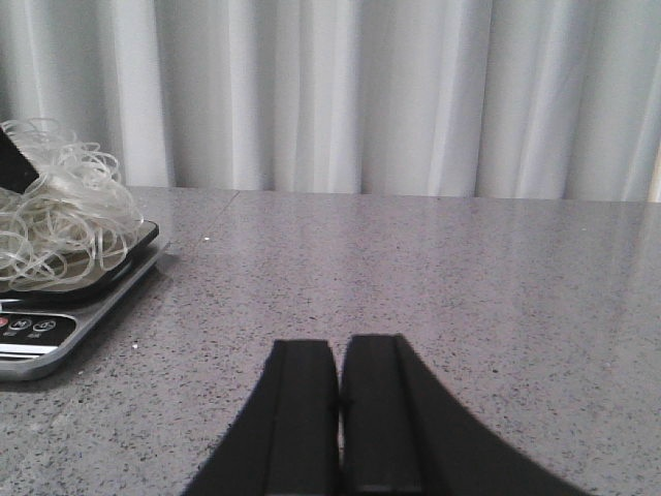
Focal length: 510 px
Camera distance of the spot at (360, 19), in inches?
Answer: 25.7 inches
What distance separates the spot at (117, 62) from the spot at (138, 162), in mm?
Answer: 135 millimeters
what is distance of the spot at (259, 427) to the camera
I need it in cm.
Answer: 7.6 centimeters
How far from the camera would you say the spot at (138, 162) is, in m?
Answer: 0.729 meters
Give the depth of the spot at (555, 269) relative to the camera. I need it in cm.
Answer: 46.8 centimeters
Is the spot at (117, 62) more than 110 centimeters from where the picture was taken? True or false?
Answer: False
